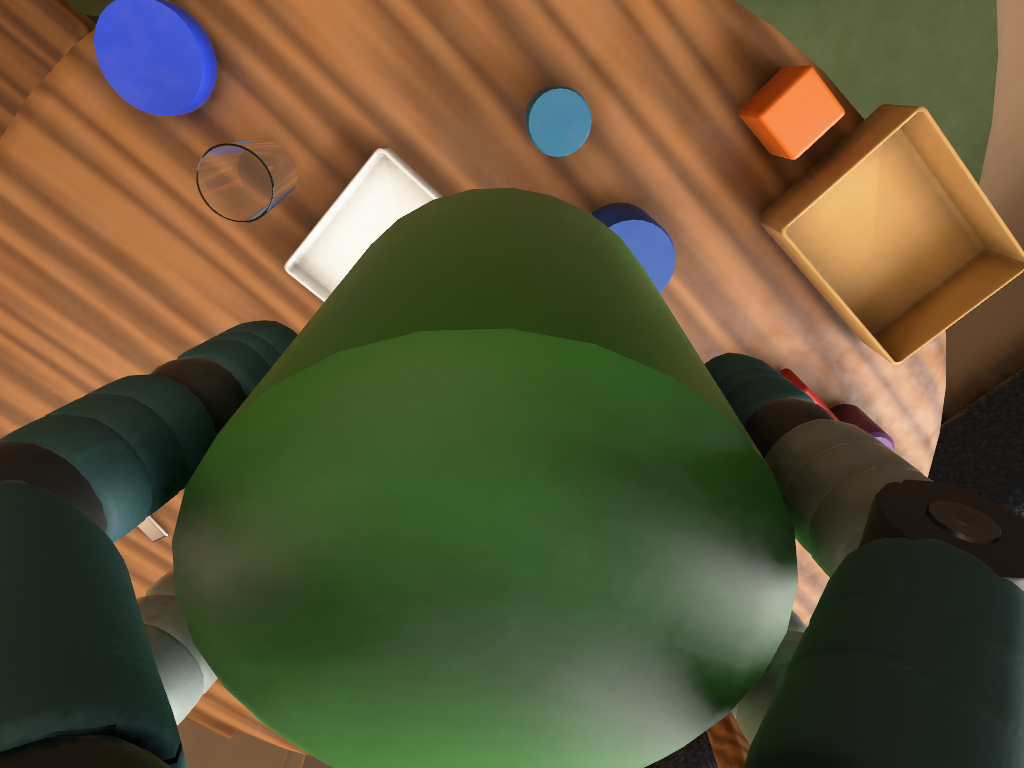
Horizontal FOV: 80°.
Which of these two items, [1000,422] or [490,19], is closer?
[490,19]

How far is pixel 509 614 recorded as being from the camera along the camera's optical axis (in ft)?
0.26

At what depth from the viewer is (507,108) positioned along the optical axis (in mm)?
616

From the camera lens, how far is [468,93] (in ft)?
2.00

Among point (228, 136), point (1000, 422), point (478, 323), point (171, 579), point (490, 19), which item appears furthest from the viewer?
point (1000, 422)

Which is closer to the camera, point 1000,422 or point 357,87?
point 357,87

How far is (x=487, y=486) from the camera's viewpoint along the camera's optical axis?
0.231ft

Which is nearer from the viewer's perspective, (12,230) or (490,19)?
(490,19)

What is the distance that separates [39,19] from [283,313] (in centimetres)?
58.7

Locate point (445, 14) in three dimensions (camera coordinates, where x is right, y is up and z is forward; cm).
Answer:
(-6.3, 34.9, 57.9)

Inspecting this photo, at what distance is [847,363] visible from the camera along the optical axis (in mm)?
748

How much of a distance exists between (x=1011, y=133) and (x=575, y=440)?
181.2cm

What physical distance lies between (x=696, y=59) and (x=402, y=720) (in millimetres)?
657

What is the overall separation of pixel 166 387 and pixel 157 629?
38 mm

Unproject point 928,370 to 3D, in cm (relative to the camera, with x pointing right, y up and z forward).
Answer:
(51.2, 1.7, 75.4)

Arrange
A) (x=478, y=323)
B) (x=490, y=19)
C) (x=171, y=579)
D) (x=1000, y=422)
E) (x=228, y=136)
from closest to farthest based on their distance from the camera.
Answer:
(x=478, y=323), (x=171, y=579), (x=490, y=19), (x=228, y=136), (x=1000, y=422)

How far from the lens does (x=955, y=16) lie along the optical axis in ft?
4.14

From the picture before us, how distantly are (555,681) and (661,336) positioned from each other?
0.05 meters

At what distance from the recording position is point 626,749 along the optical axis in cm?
9.2

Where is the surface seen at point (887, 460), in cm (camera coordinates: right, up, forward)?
(5.0, -1.0, 8.2)

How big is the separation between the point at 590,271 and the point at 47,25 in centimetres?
110.5

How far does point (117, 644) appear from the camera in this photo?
51mm

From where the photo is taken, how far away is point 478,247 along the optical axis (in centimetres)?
9.8
